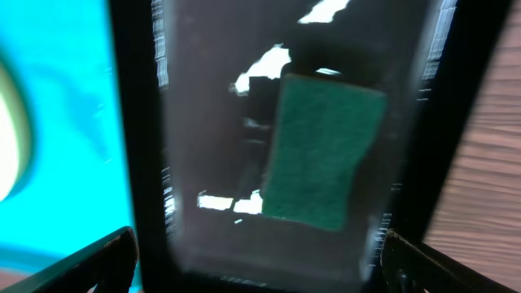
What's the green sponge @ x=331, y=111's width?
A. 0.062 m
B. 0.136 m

A

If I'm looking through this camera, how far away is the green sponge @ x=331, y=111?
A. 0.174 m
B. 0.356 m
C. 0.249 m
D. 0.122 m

A

